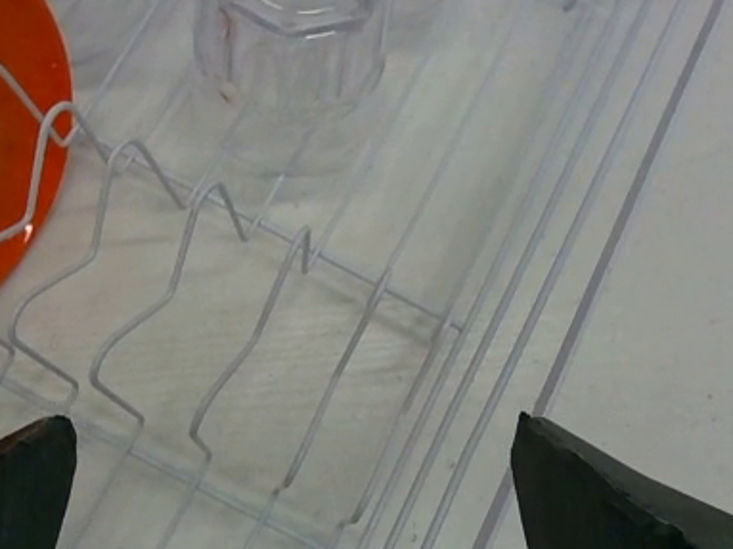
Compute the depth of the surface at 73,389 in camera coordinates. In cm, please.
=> Around 31.1 centimetres
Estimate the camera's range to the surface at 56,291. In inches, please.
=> Around 12.7 inches
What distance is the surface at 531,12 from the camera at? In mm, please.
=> Around 405 millimetres
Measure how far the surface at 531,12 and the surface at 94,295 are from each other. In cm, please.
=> Around 26.3 centimetres
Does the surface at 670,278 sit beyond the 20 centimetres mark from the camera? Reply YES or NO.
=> YES
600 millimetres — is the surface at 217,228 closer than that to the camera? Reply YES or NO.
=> YES
